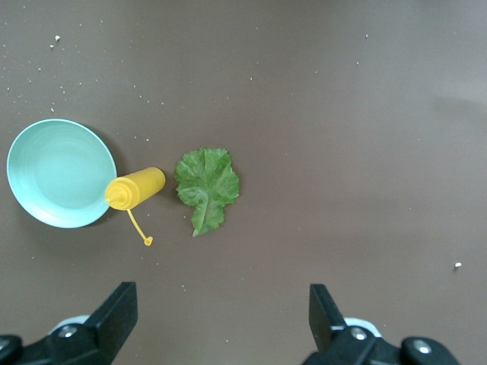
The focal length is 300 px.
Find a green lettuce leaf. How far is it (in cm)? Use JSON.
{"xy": [208, 184], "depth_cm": 53.8}
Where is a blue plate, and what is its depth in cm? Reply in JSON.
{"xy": [62, 169], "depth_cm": 54.3}
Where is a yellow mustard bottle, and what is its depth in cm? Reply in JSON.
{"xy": [125, 192], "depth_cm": 39.9}
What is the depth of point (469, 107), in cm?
51.9
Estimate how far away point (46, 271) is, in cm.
58.7
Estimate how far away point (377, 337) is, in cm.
10.2
